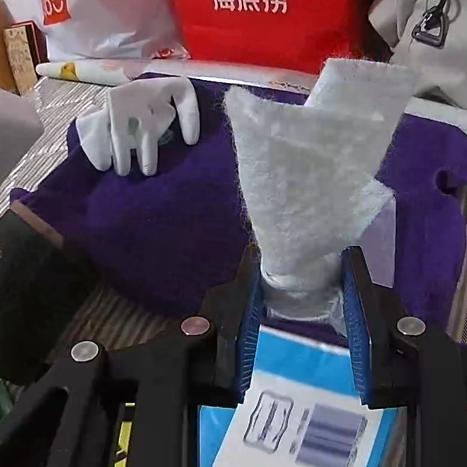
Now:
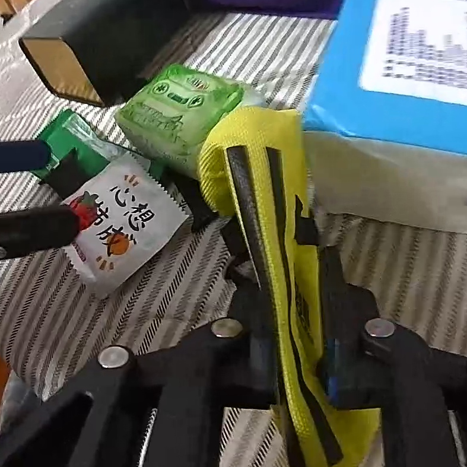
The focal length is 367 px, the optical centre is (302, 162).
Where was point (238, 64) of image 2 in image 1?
hidden
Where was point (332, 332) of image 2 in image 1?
on the gripper
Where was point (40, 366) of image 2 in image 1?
out of view
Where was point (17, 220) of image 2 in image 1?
moved
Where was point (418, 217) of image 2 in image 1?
out of view
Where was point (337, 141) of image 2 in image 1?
out of view
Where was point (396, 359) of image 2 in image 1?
on the gripper
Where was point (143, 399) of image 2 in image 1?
on the gripper
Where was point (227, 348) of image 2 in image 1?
on the gripper
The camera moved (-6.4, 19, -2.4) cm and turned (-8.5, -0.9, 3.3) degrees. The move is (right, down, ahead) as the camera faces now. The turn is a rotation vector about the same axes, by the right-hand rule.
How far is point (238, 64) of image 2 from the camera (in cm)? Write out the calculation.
In image 1: hidden, so can't triangulate
Estimated depth ≈ 23.4 cm
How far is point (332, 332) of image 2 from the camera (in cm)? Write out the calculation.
In image 1: it moves with the camera, so can't triangulate
Estimated depth ≈ 7.9 cm
